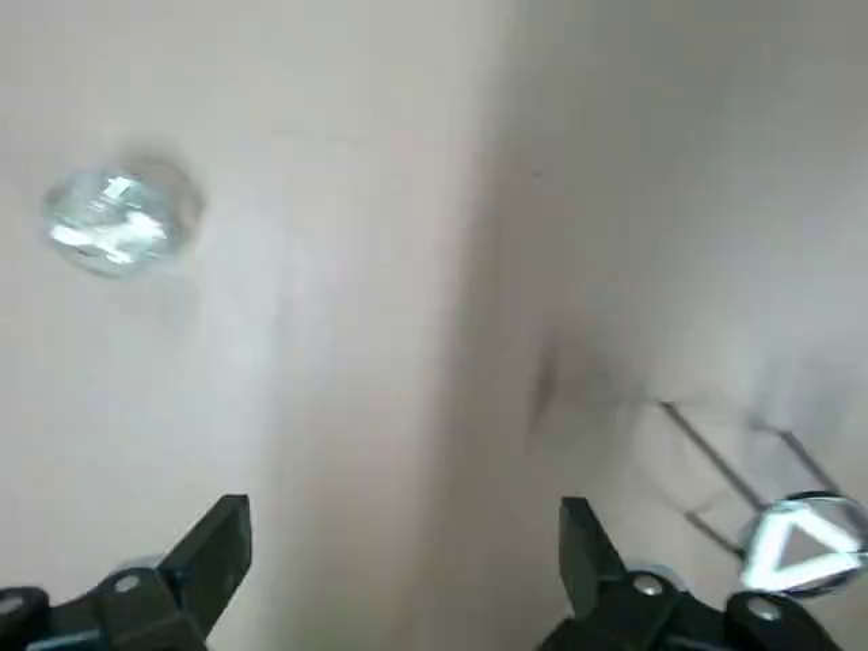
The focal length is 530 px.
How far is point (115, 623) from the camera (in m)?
0.08
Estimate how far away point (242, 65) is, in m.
0.37
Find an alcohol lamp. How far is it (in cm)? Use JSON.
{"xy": [115, 224], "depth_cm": 40.3}
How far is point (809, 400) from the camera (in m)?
0.44
